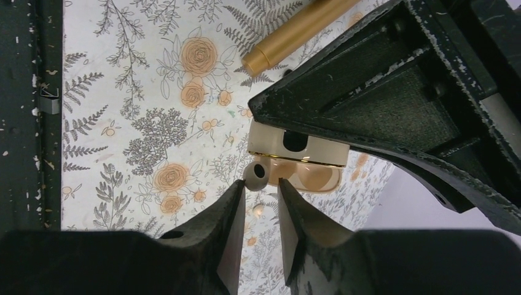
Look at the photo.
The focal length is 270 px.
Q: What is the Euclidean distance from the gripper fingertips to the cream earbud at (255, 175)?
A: 1.2 centimeters
